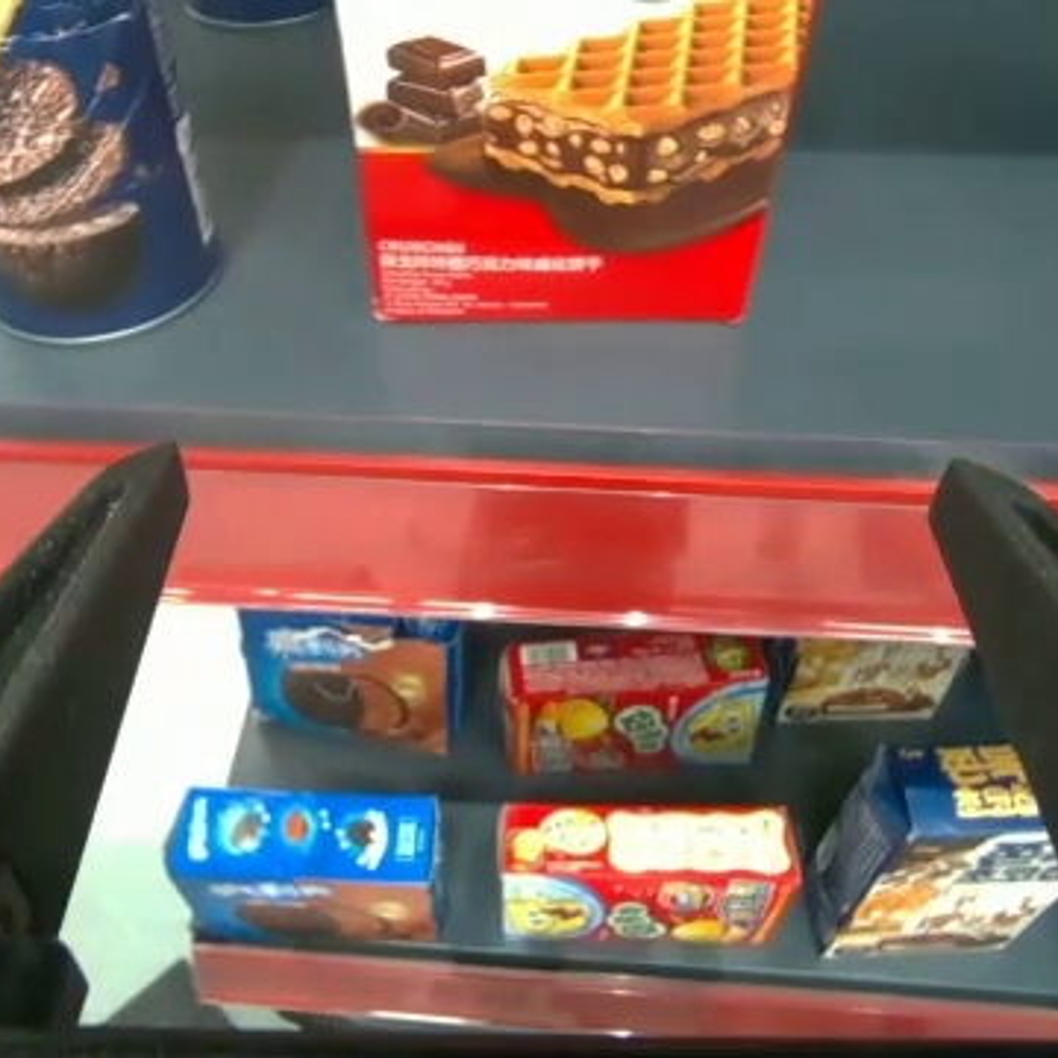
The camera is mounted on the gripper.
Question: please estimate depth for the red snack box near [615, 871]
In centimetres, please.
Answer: That's 47.6 centimetres.

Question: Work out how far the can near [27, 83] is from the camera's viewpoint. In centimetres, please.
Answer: 20.3 centimetres from the camera.

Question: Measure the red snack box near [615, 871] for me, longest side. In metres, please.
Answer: That's around 0.146 metres.

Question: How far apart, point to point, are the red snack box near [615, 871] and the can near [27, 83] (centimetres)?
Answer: I get 41.2 centimetres.

